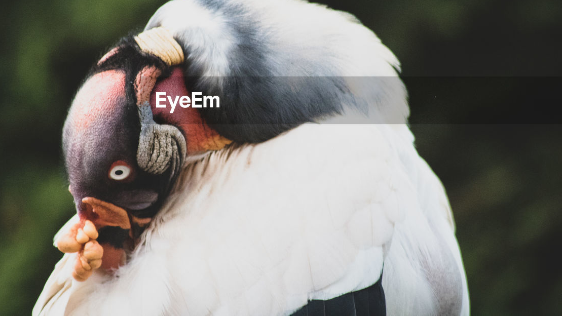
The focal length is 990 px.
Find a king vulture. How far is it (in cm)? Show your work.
Position in the image: (250, 172)
Edges: (65, 146), (448, 201)
Apparent span = sqrt((448 - 65)^2 + (201 - 146)^2) = 387 px
Real span ≈ 25.0 cm
Depth = focal length * real span / apparent span = 990 * 25.0 / 387 = 64.0 cm
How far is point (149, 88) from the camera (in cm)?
62.2
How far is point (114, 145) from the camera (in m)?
0.597
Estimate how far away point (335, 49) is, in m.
0.672
